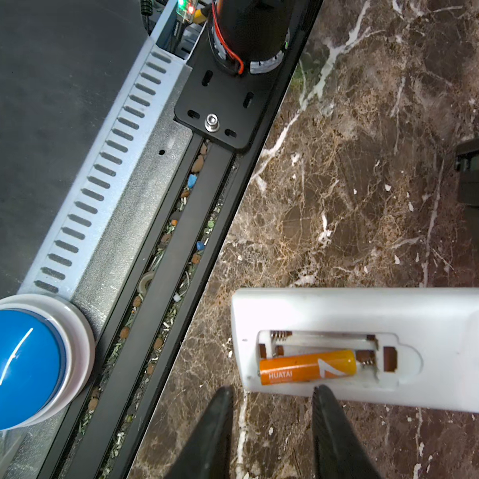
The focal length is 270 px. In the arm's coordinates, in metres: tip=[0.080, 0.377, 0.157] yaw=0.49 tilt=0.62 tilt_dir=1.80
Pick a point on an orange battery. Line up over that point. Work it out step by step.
Orange battery: at (304, 368)
Going straight down, the gripper lands at: (256, 374)
Offset right in the picture ~ 0.020 m
Offset up in the picture ~ 0.004 m
Picture right, in the arm's axes = (cos(yaw), sin(yaw)) = (cos(0.49), sin(0.49)) = (0.882, 0.471)
Picture up, in the arm's axes = (-sin(yaw), cos(yaw)) = (-0.471, 0.882)
Move = offset right * picture right + offset up * picture up = 0.020 * (0.882, 0.471) + 0.004 * (-0.471, 0.882) = (0.016, 0.013) m
New position = tip + move = (0.080, 0.377) + (0.016, 0.013) = (0.096, 0.390) m
Distance to move = sqrt(0.016**2 + 0.013**2) = 0.021 m
Already lined up (within 0.02 m)? 0.021 >= 0.02, so no
